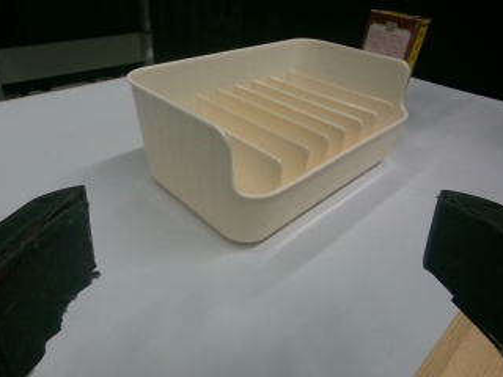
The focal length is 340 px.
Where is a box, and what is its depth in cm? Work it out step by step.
Position in the image: (398, 35)
Edge pixels: (367, 26), (422, 45)
Span in the image = sqrt((422 - 367)^2 + (45 - 26)^2) = 58 px
Actual span: about 6.4 cm
Depth = focal length * actual span / span in the image = 340 * 6.4 / 58 = 37.5 cm
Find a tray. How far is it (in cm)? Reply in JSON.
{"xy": [271, 132], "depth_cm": 25.6}
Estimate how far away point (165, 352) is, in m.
0.18
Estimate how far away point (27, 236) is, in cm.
6.6
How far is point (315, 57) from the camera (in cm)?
37.3
